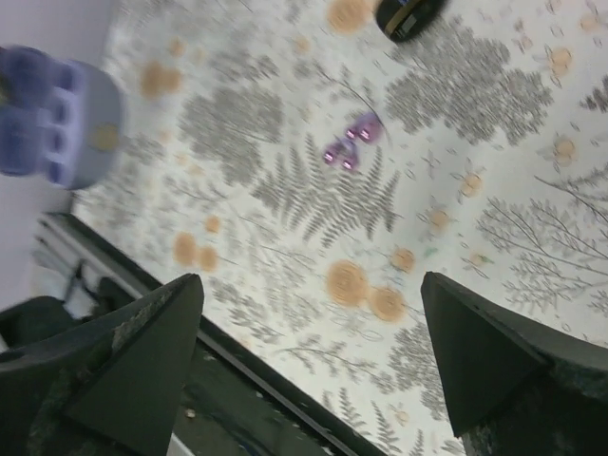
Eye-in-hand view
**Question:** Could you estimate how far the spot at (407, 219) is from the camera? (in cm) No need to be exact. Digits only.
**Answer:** 33

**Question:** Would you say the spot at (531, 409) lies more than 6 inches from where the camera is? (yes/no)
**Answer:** no

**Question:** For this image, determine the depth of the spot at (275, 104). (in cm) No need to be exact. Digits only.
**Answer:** 40

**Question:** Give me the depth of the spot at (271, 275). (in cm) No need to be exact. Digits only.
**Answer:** 41

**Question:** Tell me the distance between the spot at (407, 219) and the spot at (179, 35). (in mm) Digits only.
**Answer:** 359

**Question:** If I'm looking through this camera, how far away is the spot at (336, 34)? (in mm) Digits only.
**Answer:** 365

